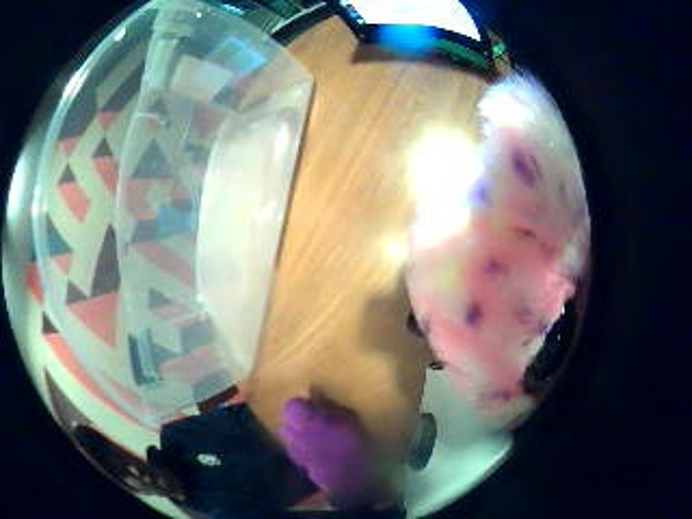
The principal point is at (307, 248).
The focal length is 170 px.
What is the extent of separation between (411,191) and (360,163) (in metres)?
0.040

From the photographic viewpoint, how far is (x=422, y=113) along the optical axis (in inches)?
2.86

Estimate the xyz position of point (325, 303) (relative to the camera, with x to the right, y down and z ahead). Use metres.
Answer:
(0.014, 0.044, 0.127)

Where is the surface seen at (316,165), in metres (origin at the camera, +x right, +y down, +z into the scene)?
(0.008, -0.068, 0.128)

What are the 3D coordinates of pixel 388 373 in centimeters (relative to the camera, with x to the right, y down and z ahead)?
(5.7, 8.9, 9.3)

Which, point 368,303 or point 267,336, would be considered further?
point 267,336

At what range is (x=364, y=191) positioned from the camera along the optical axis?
0.341 feet

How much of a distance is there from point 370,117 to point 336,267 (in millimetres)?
113

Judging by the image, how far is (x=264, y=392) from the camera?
19.9cm

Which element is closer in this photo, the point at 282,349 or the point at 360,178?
the point at 360,178

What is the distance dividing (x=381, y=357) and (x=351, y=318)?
1.42 inches

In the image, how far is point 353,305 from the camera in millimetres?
111

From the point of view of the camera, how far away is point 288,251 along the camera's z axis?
0.151 metres

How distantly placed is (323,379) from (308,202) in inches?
6.33

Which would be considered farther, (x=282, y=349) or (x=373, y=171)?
(x=282, y=349)

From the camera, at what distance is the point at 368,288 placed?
104mm

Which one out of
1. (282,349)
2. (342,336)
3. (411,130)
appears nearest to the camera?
(411,130)

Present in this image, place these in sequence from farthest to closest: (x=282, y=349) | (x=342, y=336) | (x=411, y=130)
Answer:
1. (x=282, y=349)
2. (x=342, y=336)
3. (x=411, y=130)

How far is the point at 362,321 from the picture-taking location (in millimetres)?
107

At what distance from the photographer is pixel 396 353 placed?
0.091 metres

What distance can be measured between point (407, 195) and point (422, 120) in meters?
0.053

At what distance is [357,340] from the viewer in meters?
0.109
